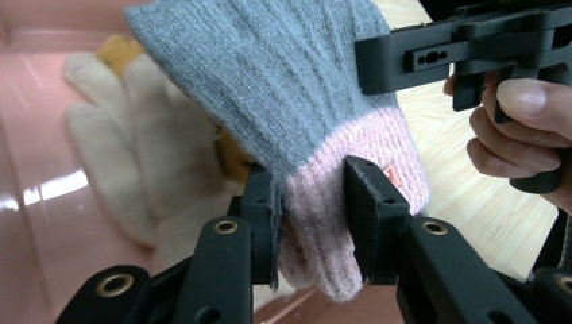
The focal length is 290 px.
* **camera range to the cream glove at pixel (x=115, y=135):** 18 centimeters.
* **nearest to cam (the pink cuff at pixel (x=317, y=223)|the spot at (x=113, y=78)):** The pink cuff at pixel (x=317, y=223).
* **Euclidean the spot at (x=34, y=230)–the cream glove at pixel (x=115, y=135):** 6 centimeters.
* **the spot at (x=302, y=23) z distance from camera:** 12 centimeters.
* **distance the spot at (x=172, y=145) to the pink cuff at pixel (x=317, y=223):** 12 centimeters.
